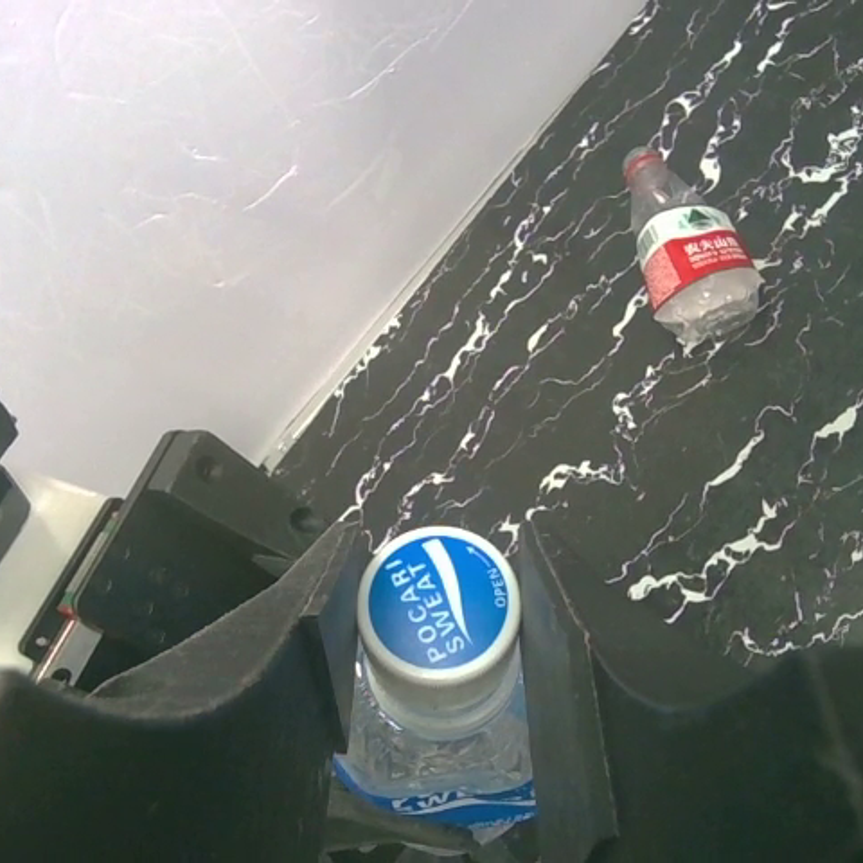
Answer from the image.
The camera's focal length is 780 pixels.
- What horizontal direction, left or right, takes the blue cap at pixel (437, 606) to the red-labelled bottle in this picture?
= right
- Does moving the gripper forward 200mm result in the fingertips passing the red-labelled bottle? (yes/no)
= No
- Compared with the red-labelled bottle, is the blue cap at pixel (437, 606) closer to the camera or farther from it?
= closer
